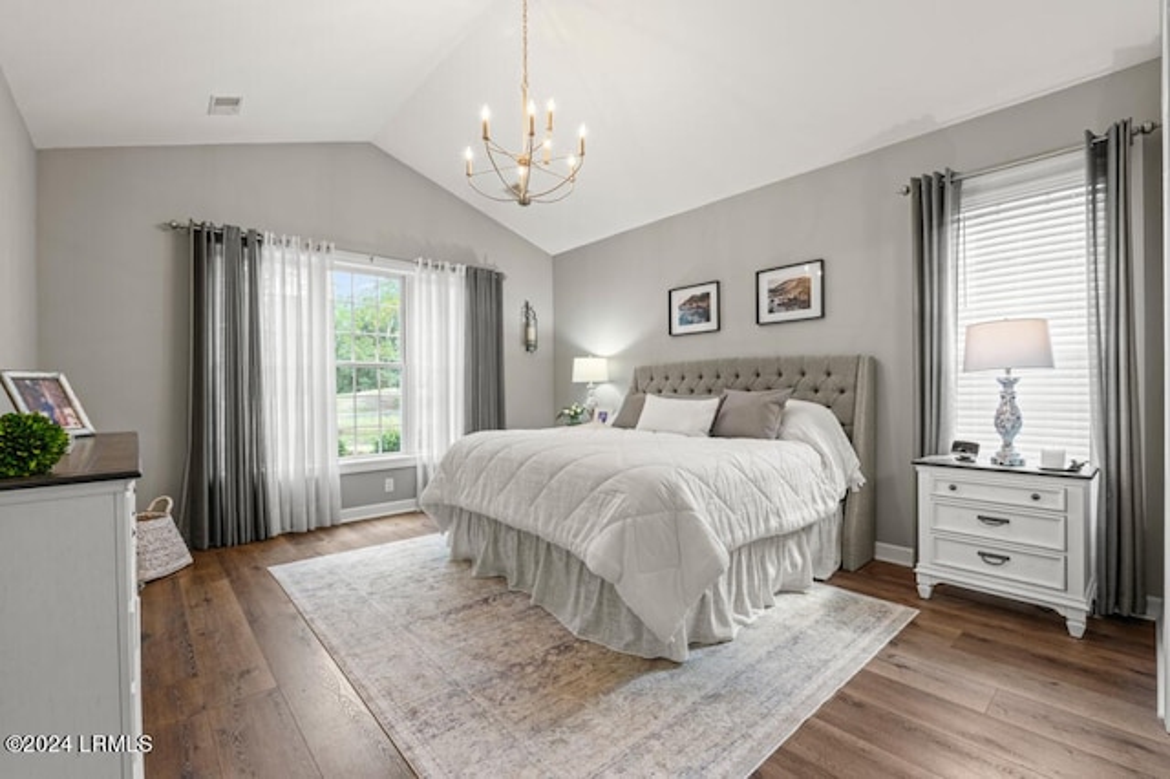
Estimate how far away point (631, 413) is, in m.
4.28
